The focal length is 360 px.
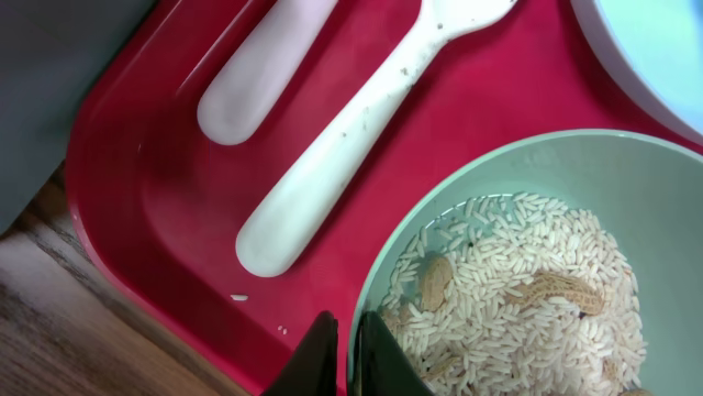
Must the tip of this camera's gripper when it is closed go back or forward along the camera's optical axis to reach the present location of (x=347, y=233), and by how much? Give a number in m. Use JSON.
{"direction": "forward", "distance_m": 0.043}

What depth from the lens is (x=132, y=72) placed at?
0.400 feet

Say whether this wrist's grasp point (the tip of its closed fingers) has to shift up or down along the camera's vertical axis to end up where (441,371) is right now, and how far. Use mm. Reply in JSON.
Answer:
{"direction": "down", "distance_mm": 26}

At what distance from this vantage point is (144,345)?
5.45 inches

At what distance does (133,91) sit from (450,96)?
0.117 meters

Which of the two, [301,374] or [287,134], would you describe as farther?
[287,134]

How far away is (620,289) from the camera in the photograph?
125 millimetres

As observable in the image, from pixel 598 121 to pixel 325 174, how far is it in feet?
0.358

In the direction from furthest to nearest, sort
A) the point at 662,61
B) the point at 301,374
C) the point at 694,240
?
the point at 662,61
the point at 694,240
the point at 301,374

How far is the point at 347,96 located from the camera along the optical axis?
0.136 metres

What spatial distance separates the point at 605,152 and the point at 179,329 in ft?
0.483

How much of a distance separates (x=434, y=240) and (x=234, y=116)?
85 millimetres

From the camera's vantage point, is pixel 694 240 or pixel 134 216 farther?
pixel 134 216

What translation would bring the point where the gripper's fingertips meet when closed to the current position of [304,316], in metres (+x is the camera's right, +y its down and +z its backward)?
(-0.017, 0.012, -0.044)

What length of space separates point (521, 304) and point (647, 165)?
5.8 cm

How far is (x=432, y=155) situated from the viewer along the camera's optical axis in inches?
5.42

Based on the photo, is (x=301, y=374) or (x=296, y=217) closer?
(x=301, y=374)

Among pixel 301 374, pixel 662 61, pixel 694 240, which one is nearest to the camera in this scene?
pixel 301 374

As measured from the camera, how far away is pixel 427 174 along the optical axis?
0.453ft

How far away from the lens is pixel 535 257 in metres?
0.127

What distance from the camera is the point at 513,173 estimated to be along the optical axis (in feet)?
0.378

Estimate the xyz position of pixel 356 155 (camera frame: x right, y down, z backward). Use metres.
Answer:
(0.003, -0.015, -0.130)

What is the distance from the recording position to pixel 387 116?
5.11 inches

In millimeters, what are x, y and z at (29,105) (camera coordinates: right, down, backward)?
(-98, -28, -108)

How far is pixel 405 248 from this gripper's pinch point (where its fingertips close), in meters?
0.042

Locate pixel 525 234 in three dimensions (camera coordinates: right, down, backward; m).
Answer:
(0.064, 0.014, -0.127)
